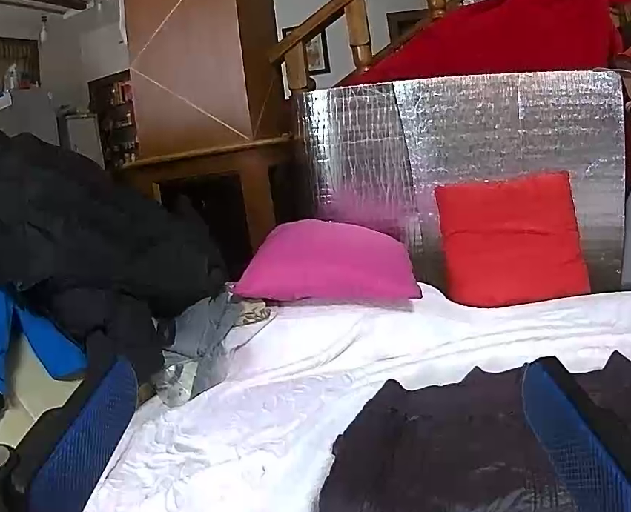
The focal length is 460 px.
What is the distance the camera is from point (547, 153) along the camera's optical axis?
115.2 centimetres

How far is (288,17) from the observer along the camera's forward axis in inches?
170.25

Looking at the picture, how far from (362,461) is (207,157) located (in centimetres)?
90.7

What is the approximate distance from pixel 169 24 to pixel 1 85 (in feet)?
13.583

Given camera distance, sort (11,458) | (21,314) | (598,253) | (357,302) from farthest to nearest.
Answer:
1. (598,253)
2. (357,302)
3. (21,314)
4. (11,458)

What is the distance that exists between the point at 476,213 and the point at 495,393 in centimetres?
67.0

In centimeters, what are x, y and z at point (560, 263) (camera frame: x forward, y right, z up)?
(105.2, 63.1, -2.7)

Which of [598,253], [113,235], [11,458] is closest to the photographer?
[11,458]

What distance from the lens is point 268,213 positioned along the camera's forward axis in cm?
121.7

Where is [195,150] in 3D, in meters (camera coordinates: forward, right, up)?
(1.175, -0.325, 0.281)

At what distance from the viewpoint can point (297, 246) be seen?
997 millimetres

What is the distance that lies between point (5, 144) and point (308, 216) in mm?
900

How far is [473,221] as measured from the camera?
1.180 m

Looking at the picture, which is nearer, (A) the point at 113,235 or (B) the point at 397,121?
(A) the point at 113,235

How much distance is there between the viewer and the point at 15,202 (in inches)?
24.44

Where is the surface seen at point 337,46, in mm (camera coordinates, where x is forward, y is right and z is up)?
(4350, 223, 2164)

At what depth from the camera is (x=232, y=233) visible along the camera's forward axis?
1.233 m

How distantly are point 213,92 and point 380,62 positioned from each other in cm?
48.2

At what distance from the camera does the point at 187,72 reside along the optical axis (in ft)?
3.730

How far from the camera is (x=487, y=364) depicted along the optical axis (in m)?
0.772

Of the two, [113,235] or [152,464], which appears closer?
[152,464]

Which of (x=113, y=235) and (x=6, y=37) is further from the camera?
(x=6, y=37)

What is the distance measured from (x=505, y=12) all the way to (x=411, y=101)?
1.284 feet
